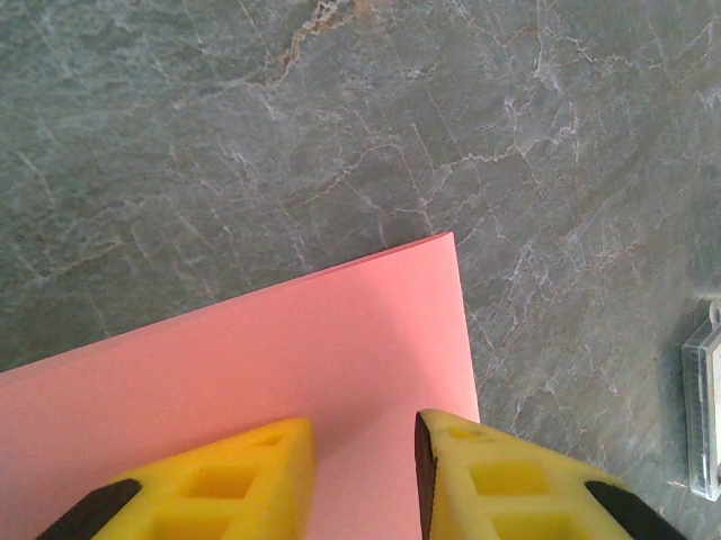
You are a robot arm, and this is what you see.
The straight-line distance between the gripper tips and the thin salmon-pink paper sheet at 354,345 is 0.019 m.
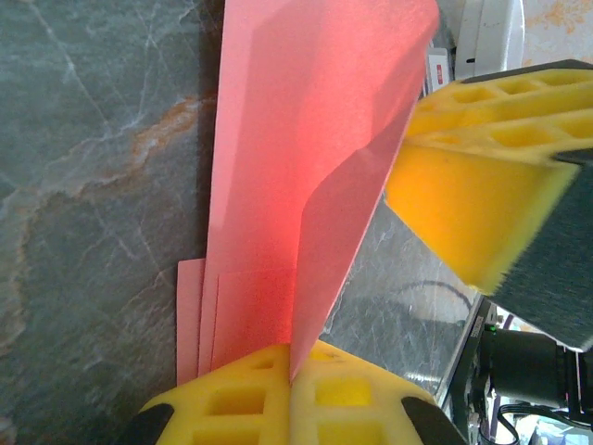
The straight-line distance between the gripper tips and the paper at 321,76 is 0.087 m.
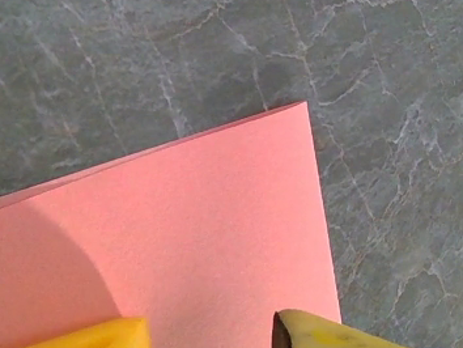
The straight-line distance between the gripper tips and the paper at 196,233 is 0.019 m.
